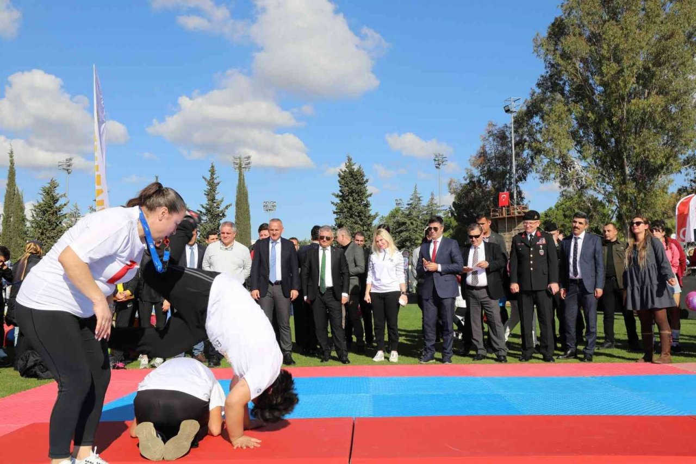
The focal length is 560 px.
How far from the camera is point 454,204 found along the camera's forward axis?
50781mm

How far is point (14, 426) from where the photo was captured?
488 centimetres

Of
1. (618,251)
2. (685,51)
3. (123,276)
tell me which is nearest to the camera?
(123,276)

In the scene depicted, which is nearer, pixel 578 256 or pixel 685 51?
pixel 578 256

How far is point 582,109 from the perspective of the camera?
93.0 feet

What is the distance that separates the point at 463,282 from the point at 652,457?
5.29m

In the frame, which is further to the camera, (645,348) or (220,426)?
(645,348)

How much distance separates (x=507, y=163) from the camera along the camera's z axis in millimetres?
46531

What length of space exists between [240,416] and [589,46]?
29.4 meters

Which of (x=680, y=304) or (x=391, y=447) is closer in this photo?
(x=391, y=447)

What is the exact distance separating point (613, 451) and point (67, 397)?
130 inches

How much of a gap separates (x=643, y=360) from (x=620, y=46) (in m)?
23.1

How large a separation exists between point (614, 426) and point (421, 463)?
1.72 meters

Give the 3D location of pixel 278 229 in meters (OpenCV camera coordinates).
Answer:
(-1.06, -0.04, 8.53)

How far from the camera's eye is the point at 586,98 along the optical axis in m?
28.8

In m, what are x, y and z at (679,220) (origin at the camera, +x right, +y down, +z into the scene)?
(8.67, -0.31, 14.69)

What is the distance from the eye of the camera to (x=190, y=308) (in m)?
3.98

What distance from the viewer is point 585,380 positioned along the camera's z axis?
640 cm

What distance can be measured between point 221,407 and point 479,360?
5.01 metres

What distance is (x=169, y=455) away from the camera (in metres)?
3.50

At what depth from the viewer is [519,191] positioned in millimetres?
45875

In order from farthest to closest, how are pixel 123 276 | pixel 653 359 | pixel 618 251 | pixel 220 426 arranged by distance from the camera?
pixel 618 251 → pixel 653 359 → pixel 220 426 → pixel 123 276

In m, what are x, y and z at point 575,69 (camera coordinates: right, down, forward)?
(11.67, -8.34, 28.89)
